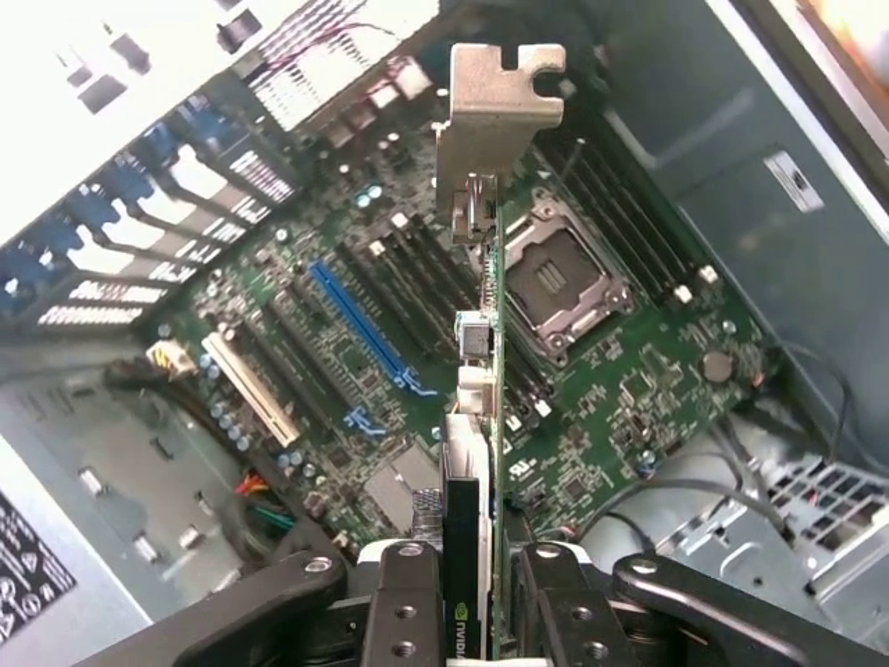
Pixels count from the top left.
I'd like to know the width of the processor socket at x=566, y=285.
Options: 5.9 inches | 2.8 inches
2.8 inches

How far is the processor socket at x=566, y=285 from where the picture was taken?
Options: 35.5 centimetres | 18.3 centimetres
35.5 centimetres

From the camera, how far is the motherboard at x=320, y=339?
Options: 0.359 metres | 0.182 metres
0.359 metres

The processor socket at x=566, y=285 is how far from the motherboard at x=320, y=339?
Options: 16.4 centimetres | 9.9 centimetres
16.4 centimetres

